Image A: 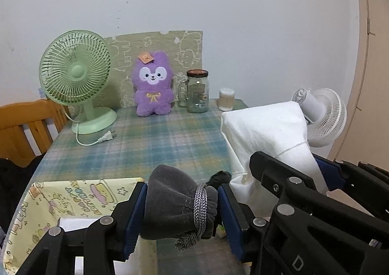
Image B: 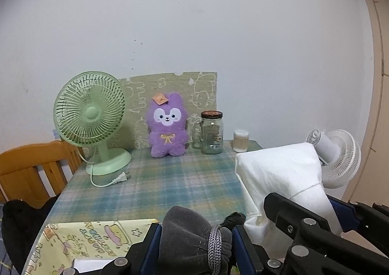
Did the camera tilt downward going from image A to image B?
no
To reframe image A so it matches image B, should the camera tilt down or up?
up
